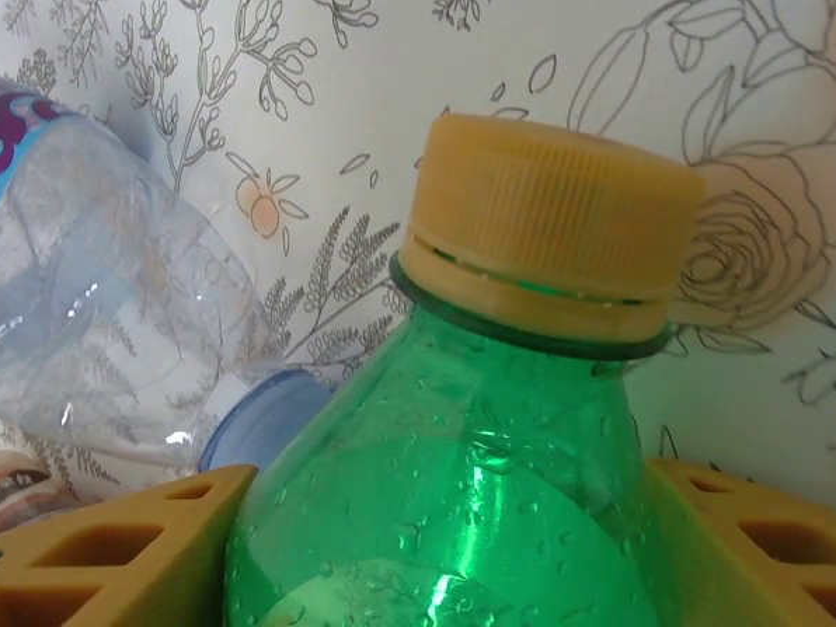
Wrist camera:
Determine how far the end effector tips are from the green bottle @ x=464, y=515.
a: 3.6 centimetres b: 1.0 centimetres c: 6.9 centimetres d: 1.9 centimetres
a

